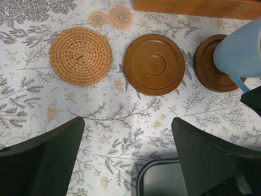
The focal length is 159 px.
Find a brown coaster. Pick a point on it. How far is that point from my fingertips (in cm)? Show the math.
Where the fingertips would meet: at (127, 119), depth ≈ 14.9 cm
Brown coaster: at (154, 64), depth ≈ 27.7 cm
Forward = object depth − fingertip depth = 27.7 − 14.9 = 12.8 cm
Right of the fingertips ≈ 4.4 cm
Down from the fingertips ≈ -8.1 cm
Distance = √(forward² + right² + down²) = √(12.8² + 4.4² + (-8.1)²) = 15.8 cm
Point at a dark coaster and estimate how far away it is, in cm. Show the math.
Pixel: (210, 73)
Opposite edges: (207, 38), (218, 92)
Size in the image = √((218 − 207)² + (92 − 38)²) = 55 px
Physical size ≈ 10.1 cm
Depth = focal length × physical size / size in the image = 159 × 10.1 / 55 = 29.2 cm
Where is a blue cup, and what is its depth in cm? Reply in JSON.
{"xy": [242, 49], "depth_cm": 21.3}
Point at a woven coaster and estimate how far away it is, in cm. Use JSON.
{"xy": [81, 56], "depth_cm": 25.9}
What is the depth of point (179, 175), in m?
0.276
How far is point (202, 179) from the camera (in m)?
0.087
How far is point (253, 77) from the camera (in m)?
0.221
